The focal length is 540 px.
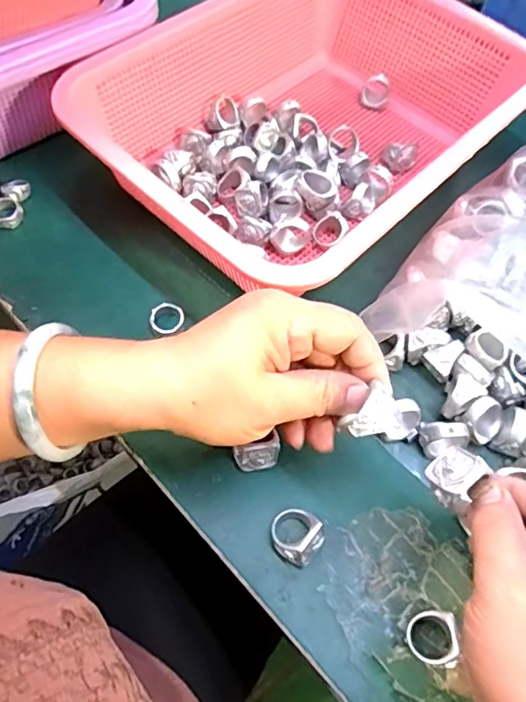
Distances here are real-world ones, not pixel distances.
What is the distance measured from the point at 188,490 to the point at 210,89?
1.016ft

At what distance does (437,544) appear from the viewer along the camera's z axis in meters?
0.302

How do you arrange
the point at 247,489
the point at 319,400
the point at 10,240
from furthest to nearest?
the point at 10,240, the point at 247,489, the point at 319,400

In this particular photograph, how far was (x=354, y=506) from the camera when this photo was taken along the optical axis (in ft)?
1.011

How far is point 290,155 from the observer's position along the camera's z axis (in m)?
0.411

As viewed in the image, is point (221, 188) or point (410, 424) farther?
point (221, 188)

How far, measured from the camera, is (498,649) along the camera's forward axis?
0.194 metres

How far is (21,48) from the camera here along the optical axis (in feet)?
1.112

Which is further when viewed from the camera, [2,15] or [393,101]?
[393,101]

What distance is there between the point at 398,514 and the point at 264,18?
38.8cm

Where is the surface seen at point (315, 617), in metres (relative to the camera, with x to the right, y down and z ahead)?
(0.027, 0.136, 0.280)

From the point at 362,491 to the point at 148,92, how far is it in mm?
310

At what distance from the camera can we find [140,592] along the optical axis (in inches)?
17.48

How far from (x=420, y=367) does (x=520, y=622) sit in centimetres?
18.1

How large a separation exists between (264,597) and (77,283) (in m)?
0.232

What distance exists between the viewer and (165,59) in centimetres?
38.4

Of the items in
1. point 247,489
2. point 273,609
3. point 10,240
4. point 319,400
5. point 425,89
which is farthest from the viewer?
point 425,89

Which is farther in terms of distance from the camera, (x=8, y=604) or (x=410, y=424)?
(x=410, y=424)

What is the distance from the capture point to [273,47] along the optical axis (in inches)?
17.98

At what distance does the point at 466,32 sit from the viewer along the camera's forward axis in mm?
422

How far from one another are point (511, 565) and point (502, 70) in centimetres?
37.0

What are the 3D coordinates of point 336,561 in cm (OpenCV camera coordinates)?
(3.9, 11.2, 29.3)

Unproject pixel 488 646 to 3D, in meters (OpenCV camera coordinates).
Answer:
(0.080, 0.105, 0.197)
